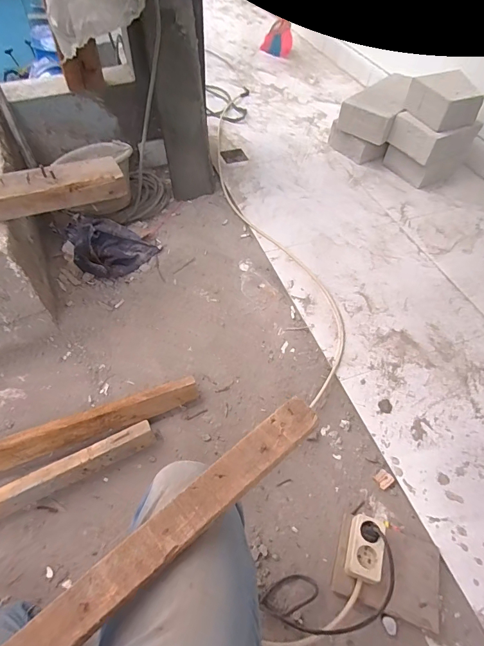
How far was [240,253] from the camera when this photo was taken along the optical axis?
122.6 centimetres

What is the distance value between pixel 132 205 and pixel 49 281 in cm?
40.6

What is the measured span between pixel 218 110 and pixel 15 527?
1.79 meters

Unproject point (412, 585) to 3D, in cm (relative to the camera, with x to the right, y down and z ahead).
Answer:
(31.2, 48.2, 66.4)

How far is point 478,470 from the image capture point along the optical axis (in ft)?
2.66

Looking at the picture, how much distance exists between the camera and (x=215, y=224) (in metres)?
1.31

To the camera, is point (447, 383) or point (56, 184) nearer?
point (56, 184)

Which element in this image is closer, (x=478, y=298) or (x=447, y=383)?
(x=447, y=383)

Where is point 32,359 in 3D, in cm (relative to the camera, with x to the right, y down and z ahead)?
(-54.8, 9.7, 93.8)

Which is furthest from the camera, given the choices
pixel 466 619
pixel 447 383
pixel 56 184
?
pixel 447 383

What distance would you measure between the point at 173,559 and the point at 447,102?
5.042 ft

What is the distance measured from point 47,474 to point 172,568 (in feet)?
1.41

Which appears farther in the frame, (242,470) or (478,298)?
(478,298)

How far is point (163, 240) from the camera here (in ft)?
4.06

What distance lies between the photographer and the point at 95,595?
1.283 feet

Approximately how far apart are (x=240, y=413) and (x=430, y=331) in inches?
23.07

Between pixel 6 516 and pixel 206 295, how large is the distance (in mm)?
721

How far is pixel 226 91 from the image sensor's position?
1903 mm

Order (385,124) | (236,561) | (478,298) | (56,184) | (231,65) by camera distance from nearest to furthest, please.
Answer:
1. (236,561)
2. (56,184)
3. (478,298)
4. (385,124)
5. (231,65)

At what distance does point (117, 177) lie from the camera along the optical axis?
0.85m

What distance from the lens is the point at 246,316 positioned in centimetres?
107.0

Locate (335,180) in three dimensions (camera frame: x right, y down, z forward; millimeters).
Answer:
(361, -552, 1479)

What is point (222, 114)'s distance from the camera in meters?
1.75
